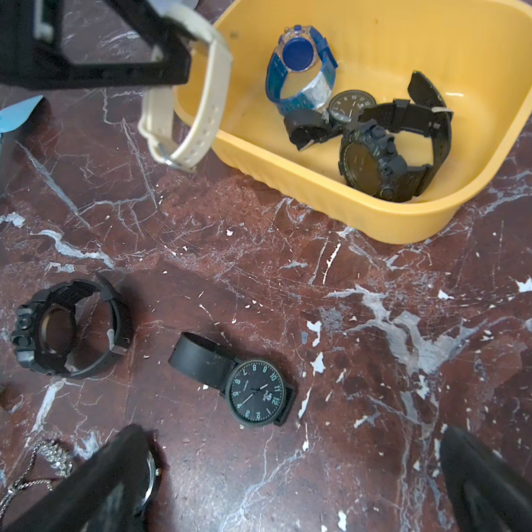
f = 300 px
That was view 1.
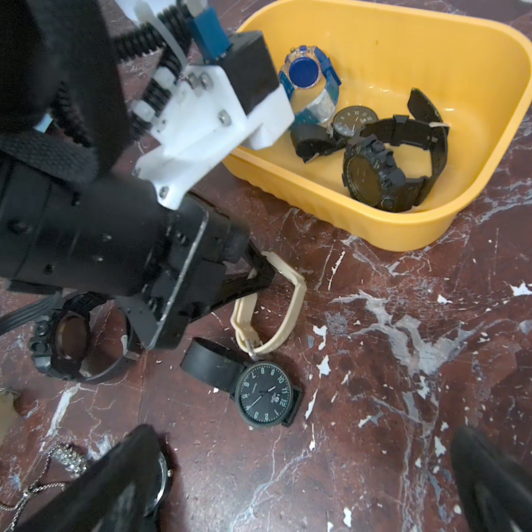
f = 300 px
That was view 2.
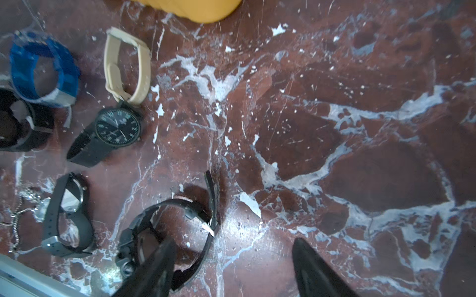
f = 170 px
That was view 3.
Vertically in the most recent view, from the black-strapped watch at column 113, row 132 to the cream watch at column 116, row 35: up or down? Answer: Up.
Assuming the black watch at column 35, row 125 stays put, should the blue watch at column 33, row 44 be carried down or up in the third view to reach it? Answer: Down.
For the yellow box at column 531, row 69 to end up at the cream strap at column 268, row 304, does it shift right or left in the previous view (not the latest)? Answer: Left.
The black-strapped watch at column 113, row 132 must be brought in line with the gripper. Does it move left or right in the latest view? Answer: Right.
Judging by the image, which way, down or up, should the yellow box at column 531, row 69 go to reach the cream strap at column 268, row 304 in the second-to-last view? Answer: Down.
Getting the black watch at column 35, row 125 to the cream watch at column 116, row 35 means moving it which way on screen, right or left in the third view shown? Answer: Right.
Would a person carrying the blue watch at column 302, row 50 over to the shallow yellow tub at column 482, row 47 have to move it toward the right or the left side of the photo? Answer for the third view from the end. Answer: Right.
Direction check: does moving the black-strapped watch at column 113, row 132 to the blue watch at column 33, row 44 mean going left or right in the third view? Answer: Left.
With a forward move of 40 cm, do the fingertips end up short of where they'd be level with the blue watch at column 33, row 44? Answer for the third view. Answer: No.
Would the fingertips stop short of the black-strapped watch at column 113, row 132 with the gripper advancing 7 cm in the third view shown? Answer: Yes.
